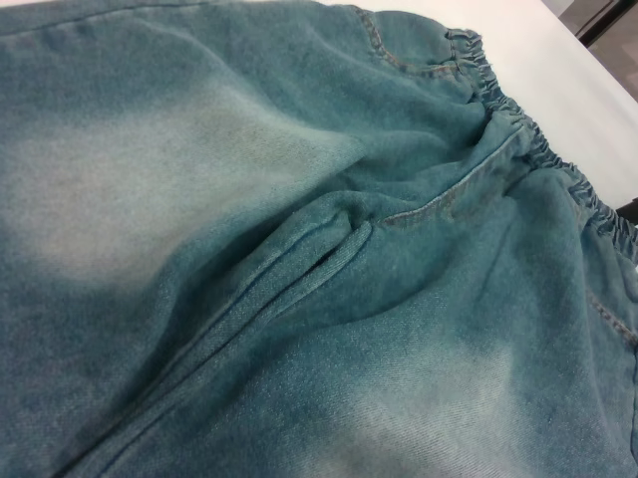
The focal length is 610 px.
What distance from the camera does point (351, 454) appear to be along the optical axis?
22.4 cm

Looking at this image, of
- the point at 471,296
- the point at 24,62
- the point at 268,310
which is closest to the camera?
the point at 268,310

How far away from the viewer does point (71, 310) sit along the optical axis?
21.5cm

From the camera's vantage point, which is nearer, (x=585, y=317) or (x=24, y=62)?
(x=24, y=62)

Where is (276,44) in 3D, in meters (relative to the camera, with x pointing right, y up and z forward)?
(-0.022, 0.123, 0.376)

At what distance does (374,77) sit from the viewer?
40.0 cm

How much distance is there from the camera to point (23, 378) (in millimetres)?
190

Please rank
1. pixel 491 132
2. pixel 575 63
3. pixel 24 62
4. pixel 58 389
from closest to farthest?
1. pixel 58 389
2. pixel 24 62
3. pixel 491 132
4. pixel 575 63

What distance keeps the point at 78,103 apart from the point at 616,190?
1.507 ft

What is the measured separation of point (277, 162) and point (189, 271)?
0.09 metres

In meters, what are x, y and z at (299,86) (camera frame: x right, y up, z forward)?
(-0.008, 0.095, 0.370)

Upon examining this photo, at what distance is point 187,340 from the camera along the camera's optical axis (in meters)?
0.22

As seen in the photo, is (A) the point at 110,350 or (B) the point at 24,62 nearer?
(A) the point at 110,350

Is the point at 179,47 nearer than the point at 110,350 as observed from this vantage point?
No

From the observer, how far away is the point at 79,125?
0.27m

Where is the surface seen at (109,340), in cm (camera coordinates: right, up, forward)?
(-6.8, -3.3, 20.5)

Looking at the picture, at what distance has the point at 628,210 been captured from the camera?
1.618ft

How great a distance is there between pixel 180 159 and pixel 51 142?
55mm

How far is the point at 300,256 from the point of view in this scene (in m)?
0.25

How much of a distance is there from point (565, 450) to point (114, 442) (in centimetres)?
21.3

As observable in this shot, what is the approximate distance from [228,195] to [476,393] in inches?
5.63

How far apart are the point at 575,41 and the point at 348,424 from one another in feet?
2.24

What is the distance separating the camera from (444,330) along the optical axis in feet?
0.94
